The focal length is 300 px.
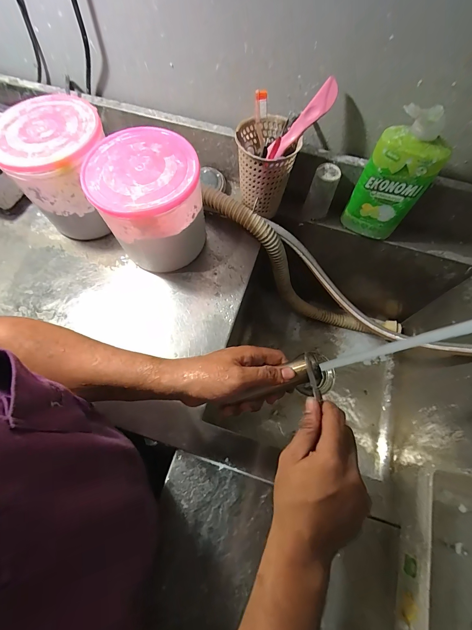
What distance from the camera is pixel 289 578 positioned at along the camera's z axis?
24.7 cm

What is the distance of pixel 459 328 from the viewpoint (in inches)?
11.87

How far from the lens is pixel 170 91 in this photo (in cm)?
52.9

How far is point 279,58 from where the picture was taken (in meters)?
0.42

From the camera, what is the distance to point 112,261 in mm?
545

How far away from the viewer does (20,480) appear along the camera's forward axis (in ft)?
0.58

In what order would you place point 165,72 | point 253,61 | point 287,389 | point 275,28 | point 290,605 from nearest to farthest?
point 290,605 → point 287,389 → point 275,28 → point 253,61 → point 165,72

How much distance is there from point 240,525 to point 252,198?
0.49 m

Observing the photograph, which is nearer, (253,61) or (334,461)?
(334,461)

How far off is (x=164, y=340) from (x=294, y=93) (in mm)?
441

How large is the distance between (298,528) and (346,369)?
56.4 centimetres

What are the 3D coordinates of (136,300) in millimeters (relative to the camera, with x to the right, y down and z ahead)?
(-174, -25, 520)

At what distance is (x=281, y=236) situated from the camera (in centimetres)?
55.5

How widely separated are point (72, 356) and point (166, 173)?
264 mm

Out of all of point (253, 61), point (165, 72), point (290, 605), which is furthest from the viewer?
point (165, 72)

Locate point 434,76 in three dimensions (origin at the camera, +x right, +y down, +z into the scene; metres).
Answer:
(0.261, -0.313, 0.389)

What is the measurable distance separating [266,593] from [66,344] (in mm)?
303

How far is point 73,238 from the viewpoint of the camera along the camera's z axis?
551mm

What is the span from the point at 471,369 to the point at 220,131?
59.3 centimetres

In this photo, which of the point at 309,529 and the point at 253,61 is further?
the point at 253,61

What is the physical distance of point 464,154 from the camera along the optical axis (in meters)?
0.46

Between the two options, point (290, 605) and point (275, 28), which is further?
point (275, 28)

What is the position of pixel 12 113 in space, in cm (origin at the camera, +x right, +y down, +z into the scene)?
(-34.0, -30.7, 45.1)
